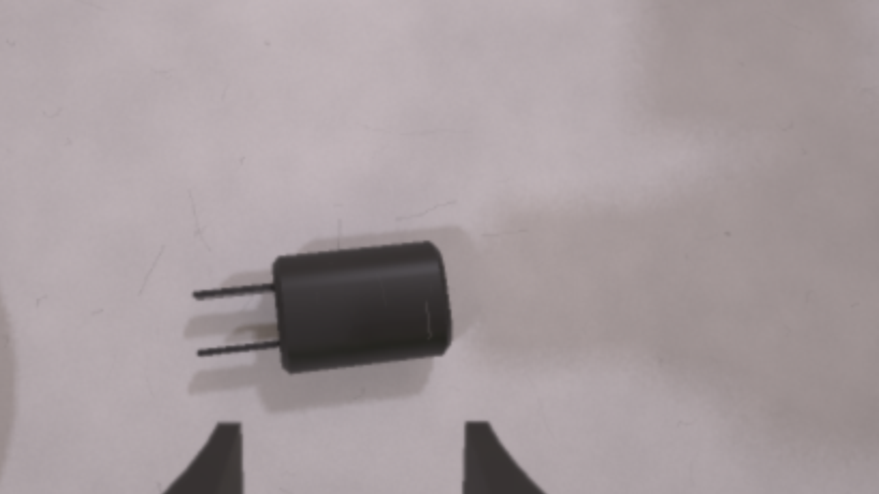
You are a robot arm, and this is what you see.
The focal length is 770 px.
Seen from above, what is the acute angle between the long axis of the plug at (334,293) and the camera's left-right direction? roughly 8 deg
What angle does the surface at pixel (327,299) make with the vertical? roughly 90 deg
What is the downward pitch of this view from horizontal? roughly 75 deg
